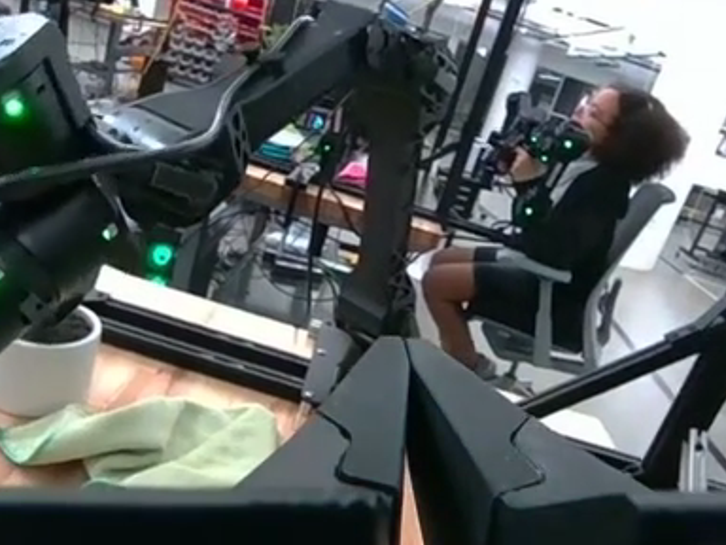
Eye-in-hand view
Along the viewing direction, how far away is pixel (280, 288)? around 280.6 cm
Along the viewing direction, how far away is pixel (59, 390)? around 55.4 cm
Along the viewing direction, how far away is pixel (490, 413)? around 7.5 cm
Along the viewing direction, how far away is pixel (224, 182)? around 33.2 cm
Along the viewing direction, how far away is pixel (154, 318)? around 74.9 cm
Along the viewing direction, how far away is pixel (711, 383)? around 66.9 cm
